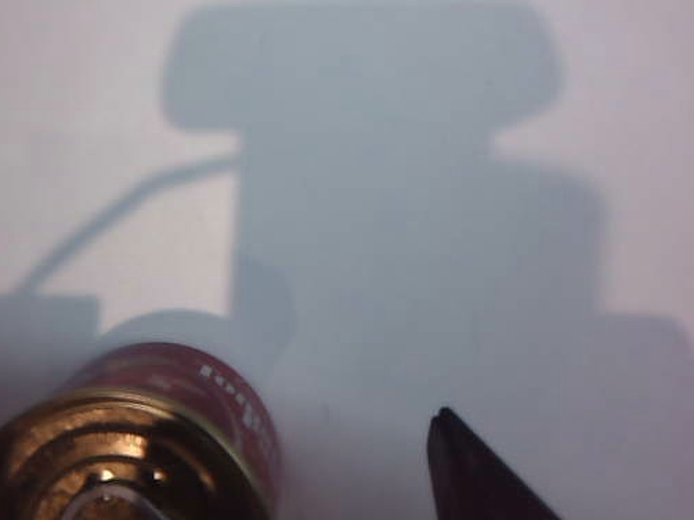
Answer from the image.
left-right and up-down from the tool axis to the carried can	Left 0.7 cm, down 0.4 cm
